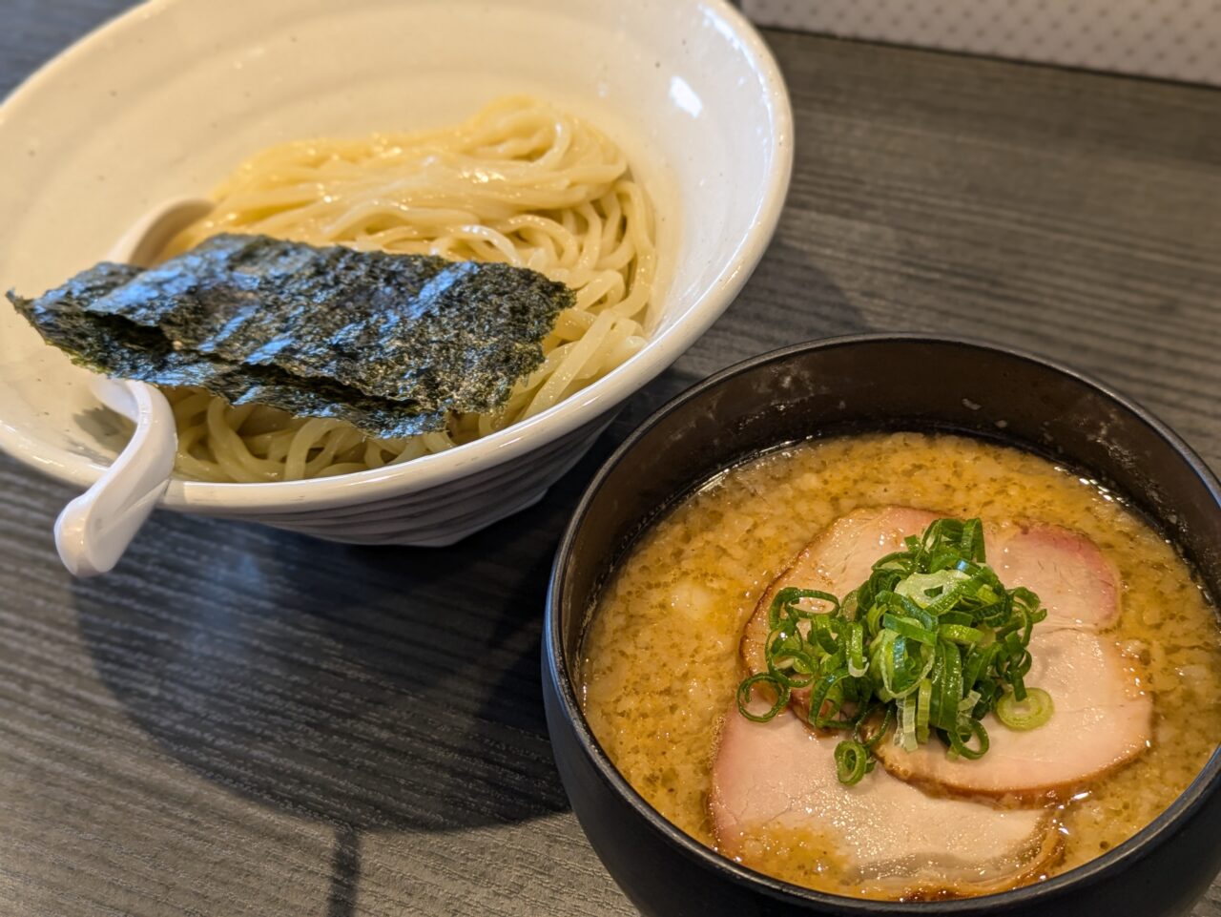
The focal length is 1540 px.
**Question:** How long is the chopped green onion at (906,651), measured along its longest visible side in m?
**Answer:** 0.063

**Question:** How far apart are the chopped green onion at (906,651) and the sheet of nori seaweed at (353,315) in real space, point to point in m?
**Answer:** 0.169

